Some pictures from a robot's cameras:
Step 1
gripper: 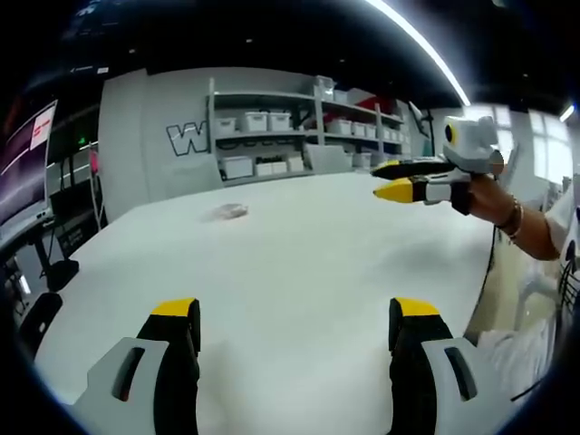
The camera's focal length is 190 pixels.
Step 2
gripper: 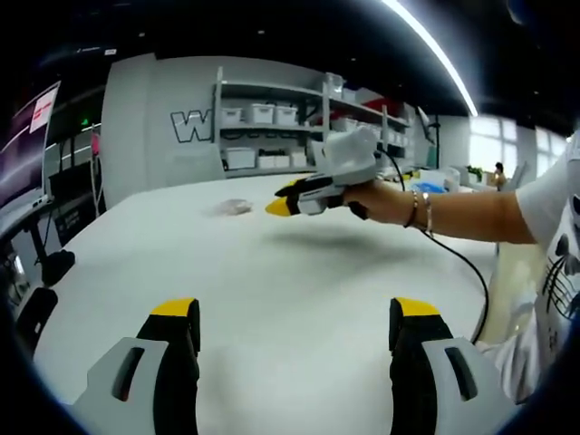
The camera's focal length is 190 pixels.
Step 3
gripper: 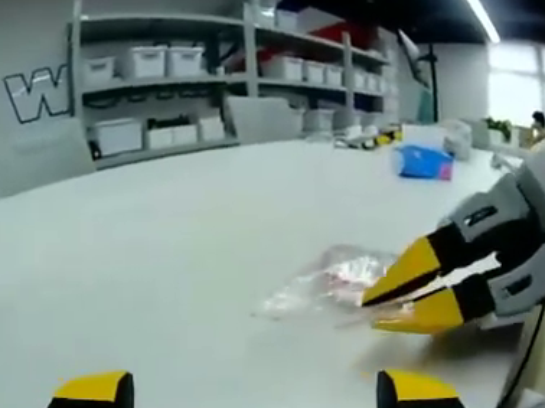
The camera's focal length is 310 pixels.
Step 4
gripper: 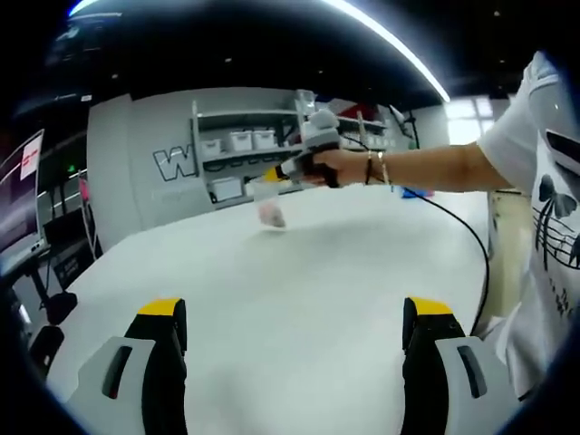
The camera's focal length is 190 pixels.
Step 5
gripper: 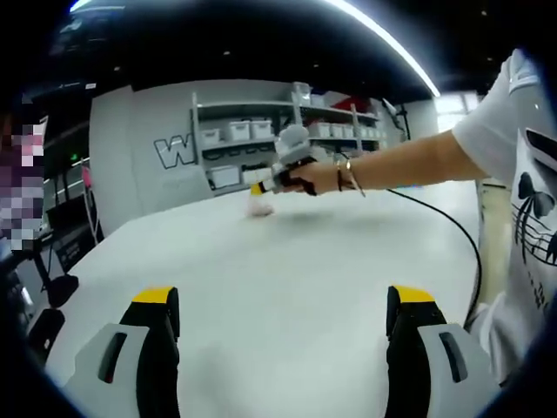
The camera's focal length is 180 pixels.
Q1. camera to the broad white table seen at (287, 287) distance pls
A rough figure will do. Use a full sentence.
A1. The depth at the broad white table seen at (287, 287) is 18 cm.

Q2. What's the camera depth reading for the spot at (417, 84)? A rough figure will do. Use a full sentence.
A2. The range from the camera to the spot at (417, 84) is 293 cm.

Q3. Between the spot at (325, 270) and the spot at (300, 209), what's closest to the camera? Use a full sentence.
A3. Checking the spot at (325, 270) against the spot at (300, 209), the one with less depth is the spot at (325, 270).

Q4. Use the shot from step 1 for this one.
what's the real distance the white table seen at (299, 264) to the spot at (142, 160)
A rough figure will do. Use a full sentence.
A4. The straight-line distance between the white table seen at (299, 264) and the spot at (142, 160) is 266 cm.

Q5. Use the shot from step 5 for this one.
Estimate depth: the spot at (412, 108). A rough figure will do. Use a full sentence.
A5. From where the picture was taken, the spot at (412, 108) is about 361 cm away.

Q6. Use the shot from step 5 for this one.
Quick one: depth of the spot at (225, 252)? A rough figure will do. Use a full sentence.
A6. Looking through the camera, the spot at (225, 252) is about 29 cm away.

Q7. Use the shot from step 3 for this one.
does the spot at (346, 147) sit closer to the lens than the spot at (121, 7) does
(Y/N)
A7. Y

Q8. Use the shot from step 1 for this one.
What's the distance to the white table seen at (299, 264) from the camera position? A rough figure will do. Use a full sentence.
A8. The estimated depth of the white table seen at (299, 264) from the camera is 23 cm.

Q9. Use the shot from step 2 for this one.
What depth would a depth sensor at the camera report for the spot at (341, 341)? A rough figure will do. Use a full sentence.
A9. The camera is separated from the spot at (341, 341) by 13 cm.

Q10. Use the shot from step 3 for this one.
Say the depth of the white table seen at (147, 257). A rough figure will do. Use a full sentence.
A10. The camera sees the white table seen at (147, 257) at a depth of 29 cm.

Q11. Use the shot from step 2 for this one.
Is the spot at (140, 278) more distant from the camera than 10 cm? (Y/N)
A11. Y

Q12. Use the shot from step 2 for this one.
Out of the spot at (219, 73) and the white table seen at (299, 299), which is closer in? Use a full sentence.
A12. Comparing the spot at (219, 73) with the white table seen at (299, 299), the nearer to the camera is the white table seen at (299, 299).

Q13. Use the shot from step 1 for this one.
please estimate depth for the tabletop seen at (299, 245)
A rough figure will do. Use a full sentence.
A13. From where the picture was taken, the tabletop seen at (299, 245) is about 28 cm away.

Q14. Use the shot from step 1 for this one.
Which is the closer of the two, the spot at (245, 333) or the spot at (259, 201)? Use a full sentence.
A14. Between the spot at (259, 201) and the spot at (245, 333), the nearer to the camera turns out to be the spot at (245, 333).

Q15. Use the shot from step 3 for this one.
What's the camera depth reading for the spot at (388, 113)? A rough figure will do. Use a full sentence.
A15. From the lens, the spot at (388, 113) is about 428 cm away.

